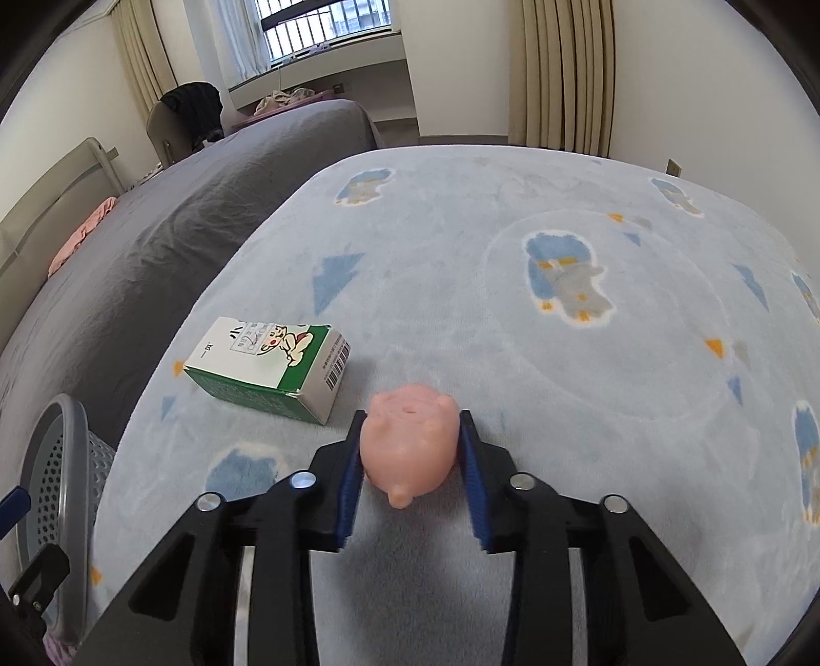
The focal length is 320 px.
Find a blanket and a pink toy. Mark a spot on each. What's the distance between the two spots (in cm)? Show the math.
Blanket: at (513, 308), depth: about 16.1 cm
Pink toy: at (410, 449), depth: about 9.0 cm
Gap in the image plane: about 7.5 cm
Depth gap = 16.1 - 9.0 = 7.1 cm
Straight-line distance = sqrt(gap in the image plane^2 + depth gap^2) = sqrt(7.5^2 + 7.1^2) = 10.3 cm
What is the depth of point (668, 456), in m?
0.099
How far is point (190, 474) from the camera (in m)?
0.127
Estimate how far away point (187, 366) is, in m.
0.132
